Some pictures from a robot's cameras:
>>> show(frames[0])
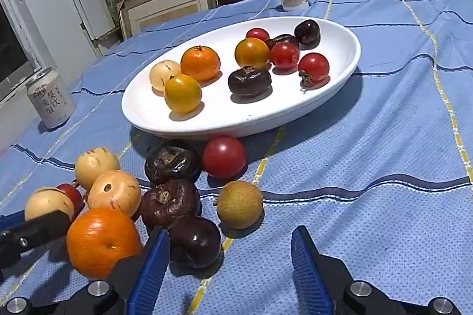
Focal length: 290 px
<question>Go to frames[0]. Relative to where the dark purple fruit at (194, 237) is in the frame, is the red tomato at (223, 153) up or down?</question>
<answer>up</answer>
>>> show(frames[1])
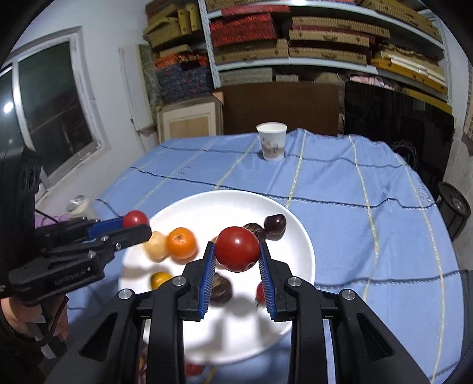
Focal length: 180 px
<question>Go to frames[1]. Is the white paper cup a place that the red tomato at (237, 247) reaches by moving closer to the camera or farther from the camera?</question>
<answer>farther</answer>
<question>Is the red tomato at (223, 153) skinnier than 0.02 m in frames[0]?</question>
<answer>no</answer>
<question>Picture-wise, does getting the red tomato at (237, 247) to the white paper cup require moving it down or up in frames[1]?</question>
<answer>up</answer>
